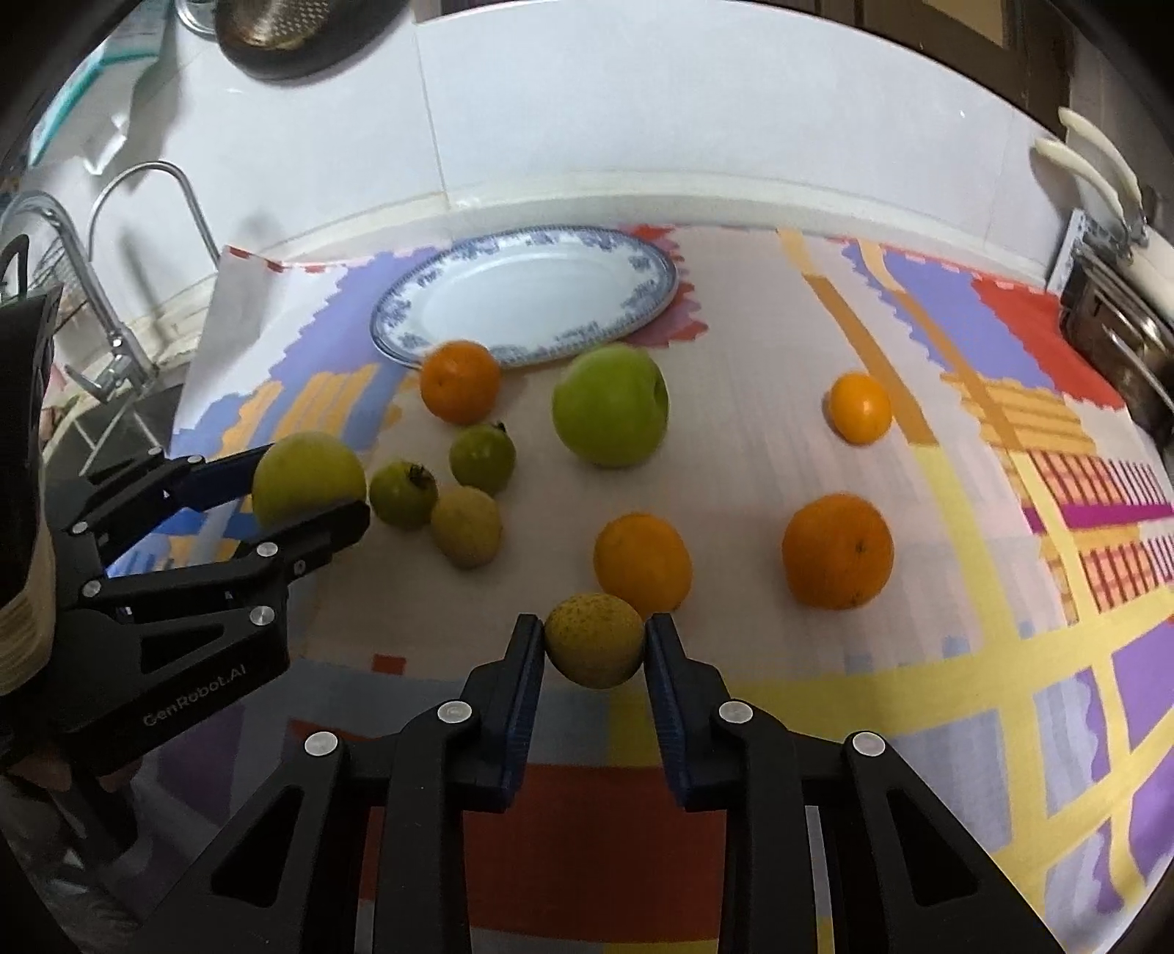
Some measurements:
**Along the viewing direction, how far away is the green apple at 609,405? Roughly is fine. Spell it out.**
Sixteen centimetres.

**What would you say the width of the green apple at 609,405 is? Roughly is fine. Spell it out.**
Five centimetres.

**check: width of the small yellow fruit at 593,630 < 5.9 centimetres? (Y/N)**
Y.

**Say which is more distant from the camera: the blue-rimmed plate at 536,296 or the small yellow fruit at 593,630.**
The blue-rimmed plate.

